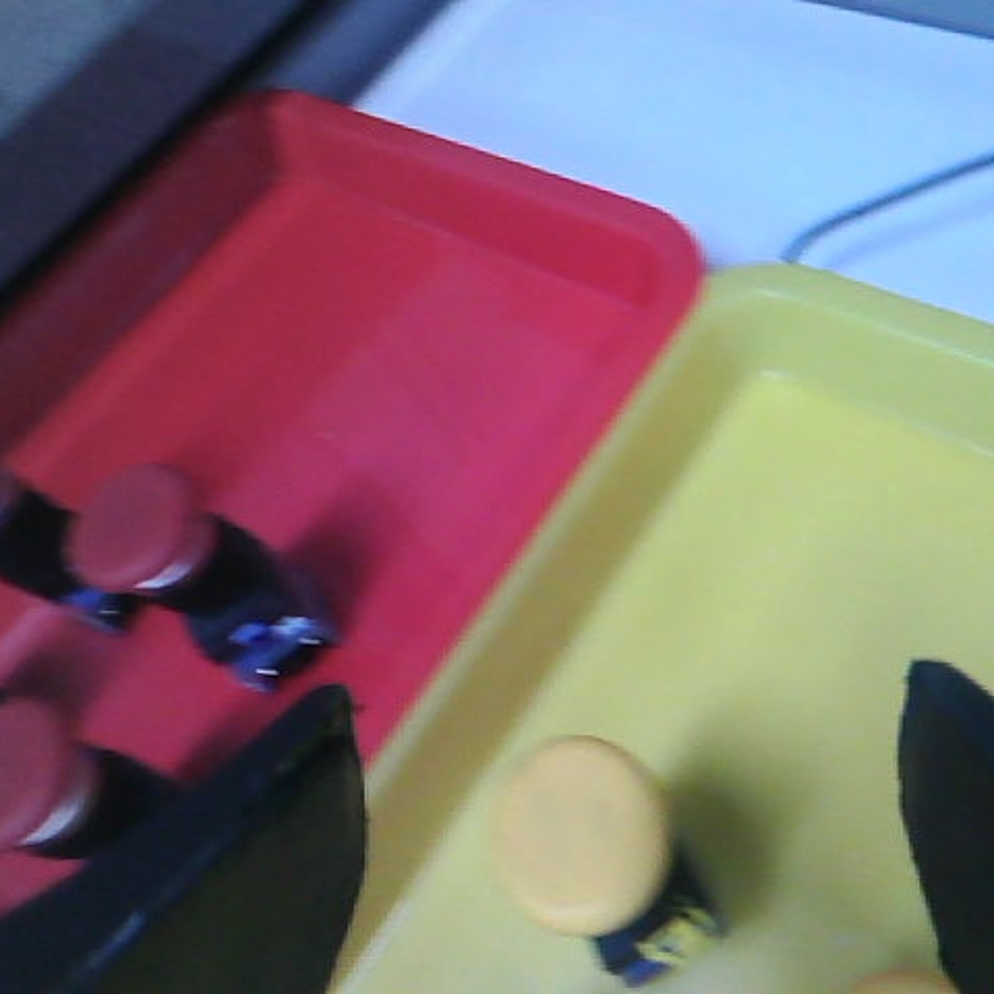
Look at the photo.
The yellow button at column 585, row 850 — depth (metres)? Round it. 0.20 metres.
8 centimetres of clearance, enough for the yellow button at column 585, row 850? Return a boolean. True
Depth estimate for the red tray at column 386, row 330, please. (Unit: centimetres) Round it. Somewhere near 40 centimetres.
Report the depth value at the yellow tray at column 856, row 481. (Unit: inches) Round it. Somewhere near 12 inches.
